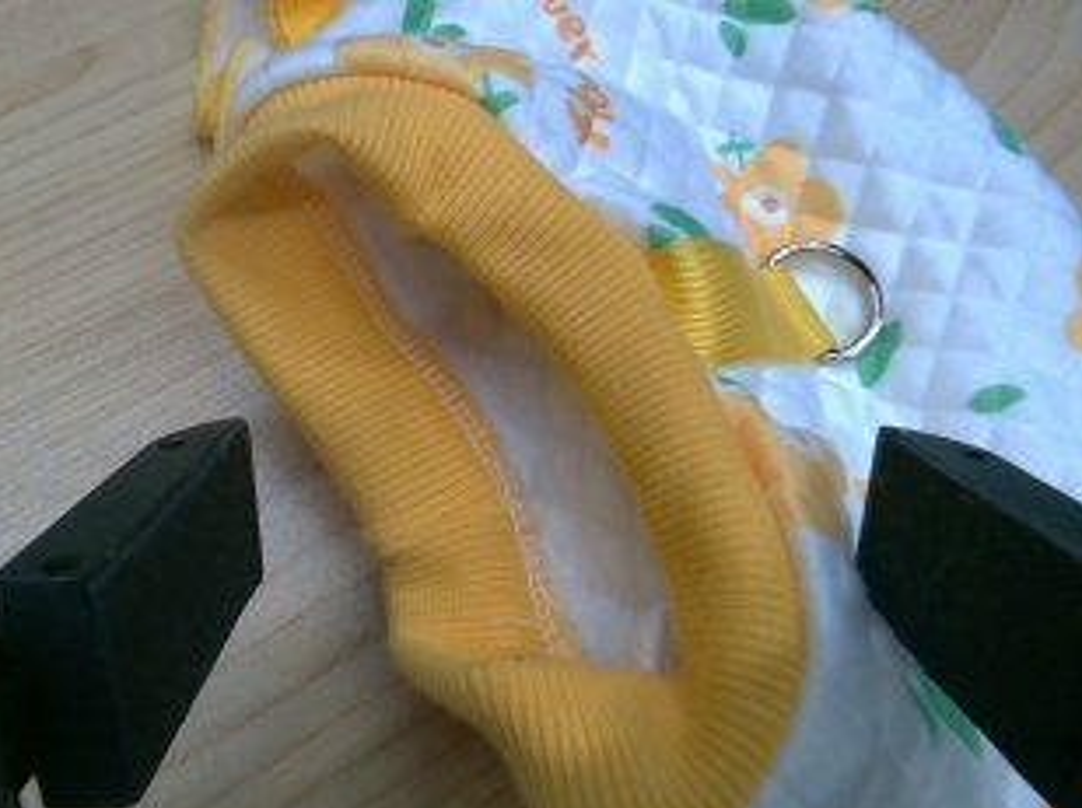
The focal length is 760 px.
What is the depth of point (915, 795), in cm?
8.4
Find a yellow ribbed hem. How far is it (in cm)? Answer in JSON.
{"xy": [639, 750], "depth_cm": 8.2}
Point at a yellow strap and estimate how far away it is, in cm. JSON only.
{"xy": [747, 320], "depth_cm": 11.7}
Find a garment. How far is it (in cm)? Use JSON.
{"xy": [484, 152], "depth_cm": 10.7}
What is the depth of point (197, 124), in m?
0.157
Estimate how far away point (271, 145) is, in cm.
10.5
